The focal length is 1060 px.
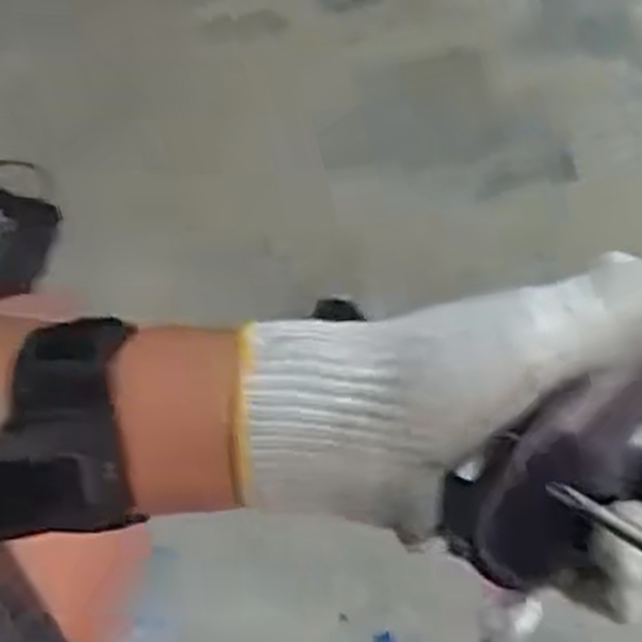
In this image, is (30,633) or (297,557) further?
(297,557)

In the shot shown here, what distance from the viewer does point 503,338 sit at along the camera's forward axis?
0.332 meters

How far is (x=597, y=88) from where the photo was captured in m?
1.183

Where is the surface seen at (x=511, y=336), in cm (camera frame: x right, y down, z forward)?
(6.0, 0.5, 33.2)

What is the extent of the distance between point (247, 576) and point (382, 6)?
688 mm

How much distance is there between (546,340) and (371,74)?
0.956 m

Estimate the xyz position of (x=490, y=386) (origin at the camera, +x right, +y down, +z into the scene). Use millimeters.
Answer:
(54, 21, 337)

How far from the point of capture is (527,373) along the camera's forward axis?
33.5 cm

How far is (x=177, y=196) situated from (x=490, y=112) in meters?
0.374

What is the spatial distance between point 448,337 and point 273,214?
0.900 metres

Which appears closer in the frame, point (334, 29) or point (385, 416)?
point (385, 416)

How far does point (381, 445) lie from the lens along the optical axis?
13.65 inches

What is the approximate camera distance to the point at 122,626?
80.2cm

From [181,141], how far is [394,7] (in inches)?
11.61

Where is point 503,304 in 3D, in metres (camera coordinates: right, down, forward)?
(0.058, -0.005, 0.335)

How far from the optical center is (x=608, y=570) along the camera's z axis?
345mm

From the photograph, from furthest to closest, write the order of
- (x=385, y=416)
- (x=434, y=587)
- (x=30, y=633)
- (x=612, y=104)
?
(x=612, y=104) → (x=434, y=587) → (x=30, y=633) → (x=385, y=416)

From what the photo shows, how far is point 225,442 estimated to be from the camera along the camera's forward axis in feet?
1.212

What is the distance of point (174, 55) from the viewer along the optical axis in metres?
1.149

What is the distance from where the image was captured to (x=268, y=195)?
1.213 metres

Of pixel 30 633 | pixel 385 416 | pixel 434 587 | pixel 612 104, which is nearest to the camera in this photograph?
pixel 385 416

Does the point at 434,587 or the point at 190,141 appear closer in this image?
the point at 434,587
